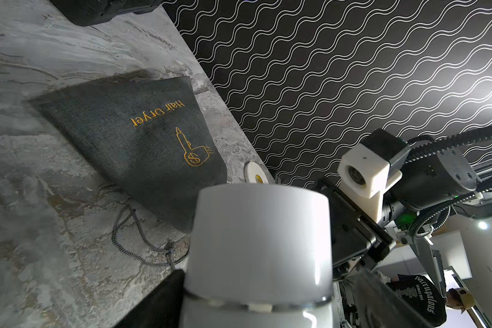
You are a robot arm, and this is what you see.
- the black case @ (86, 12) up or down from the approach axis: up
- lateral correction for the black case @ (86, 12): left
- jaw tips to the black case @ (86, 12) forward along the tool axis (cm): 27.8
